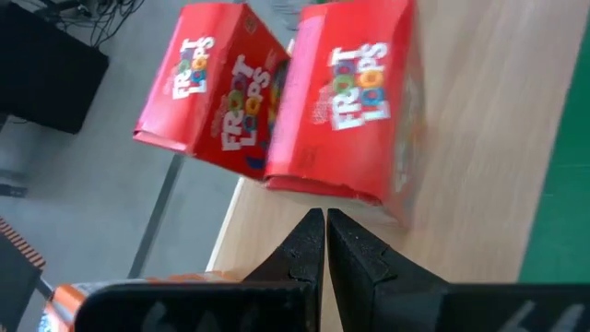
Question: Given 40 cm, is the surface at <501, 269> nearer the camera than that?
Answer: yes

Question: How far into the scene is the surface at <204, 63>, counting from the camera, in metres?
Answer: ~0.126 m

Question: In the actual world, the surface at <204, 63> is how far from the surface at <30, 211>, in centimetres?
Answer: ~266.5 cm

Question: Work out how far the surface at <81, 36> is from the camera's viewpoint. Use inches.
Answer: ~92.0 in

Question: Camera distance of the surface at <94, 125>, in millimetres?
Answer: ~1966 mm

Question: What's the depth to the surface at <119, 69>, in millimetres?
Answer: ~2002 mm

